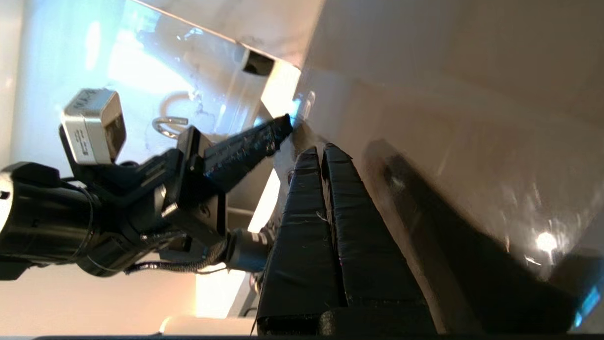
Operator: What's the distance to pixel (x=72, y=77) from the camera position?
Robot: 42.2 in
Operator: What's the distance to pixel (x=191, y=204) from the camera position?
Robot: 9.5 in
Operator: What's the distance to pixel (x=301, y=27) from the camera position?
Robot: 24.8 in
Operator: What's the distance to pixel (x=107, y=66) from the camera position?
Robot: 42.8 in
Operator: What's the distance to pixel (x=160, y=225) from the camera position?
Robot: 9.7 in
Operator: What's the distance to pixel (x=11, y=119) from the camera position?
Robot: 42.0 in
